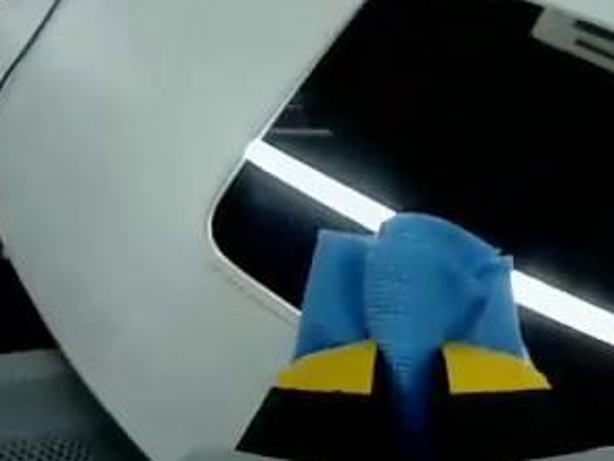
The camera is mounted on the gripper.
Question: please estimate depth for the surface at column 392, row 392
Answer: 10.0 centimetres.

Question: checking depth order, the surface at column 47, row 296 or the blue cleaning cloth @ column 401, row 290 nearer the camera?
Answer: The blue cleaning cloth @ column 401, row 290.

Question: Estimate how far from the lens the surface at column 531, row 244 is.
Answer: 12.9 centimetres.

